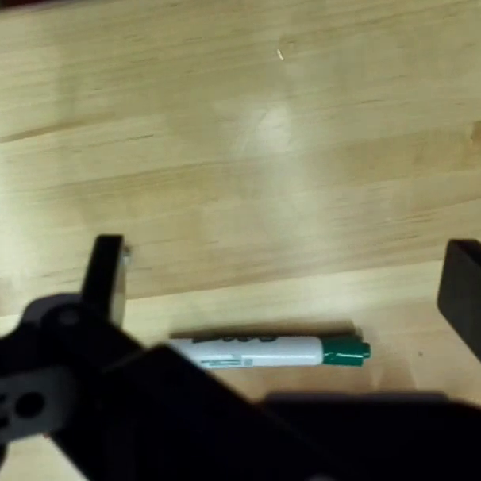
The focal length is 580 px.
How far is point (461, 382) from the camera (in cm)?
36.1
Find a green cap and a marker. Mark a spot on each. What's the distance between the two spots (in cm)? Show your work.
Green cap: at (344, 348), depth ≈ 33.8 cm
Marker: at (235, 351), depth ≈ 34.2 cm
Offset in the image plane ≈ 6.3 cm
Depth offset = 34.2 − 33.8 = 0.4 cm
Distance = √(offset in the image plane² + depth offset²) = √(6.3² + 0.4²) = 6.3 cm
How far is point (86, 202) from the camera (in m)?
0.337
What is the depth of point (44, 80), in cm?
31.7
